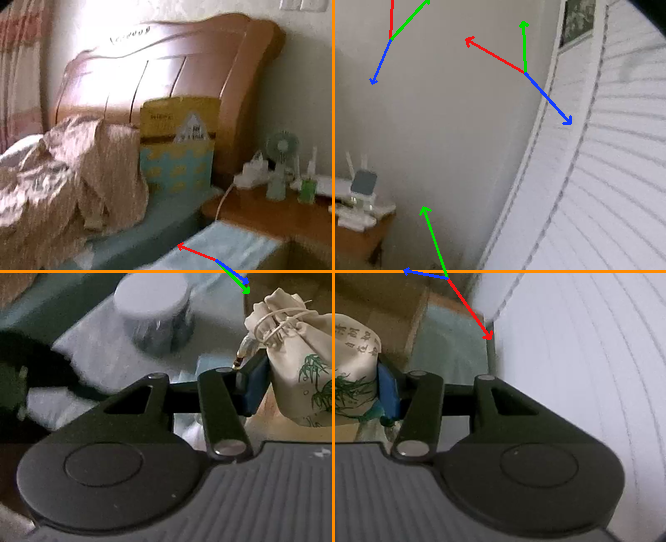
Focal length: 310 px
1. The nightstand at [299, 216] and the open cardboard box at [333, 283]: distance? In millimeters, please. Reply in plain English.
My estimate is 395 millimetres.
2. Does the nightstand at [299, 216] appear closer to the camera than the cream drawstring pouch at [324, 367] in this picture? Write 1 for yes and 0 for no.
0
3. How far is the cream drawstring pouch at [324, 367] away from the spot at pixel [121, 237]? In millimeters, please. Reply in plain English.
I'd say 765 millimetres.
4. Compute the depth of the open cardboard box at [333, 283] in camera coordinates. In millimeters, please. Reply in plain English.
The depth is 481 millimetres.
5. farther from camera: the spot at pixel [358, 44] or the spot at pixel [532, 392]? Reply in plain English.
That's the spot at pixel [358, 44].
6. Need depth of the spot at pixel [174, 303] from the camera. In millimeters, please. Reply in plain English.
Roughly 326 millimetres.
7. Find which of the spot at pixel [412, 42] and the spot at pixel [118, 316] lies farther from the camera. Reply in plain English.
The spot at pixel [412, 42], it's more distant.
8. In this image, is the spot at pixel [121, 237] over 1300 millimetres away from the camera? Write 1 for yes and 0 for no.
0
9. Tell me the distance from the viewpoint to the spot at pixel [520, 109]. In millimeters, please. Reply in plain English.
It's roughly 661 millimetres from the lens.
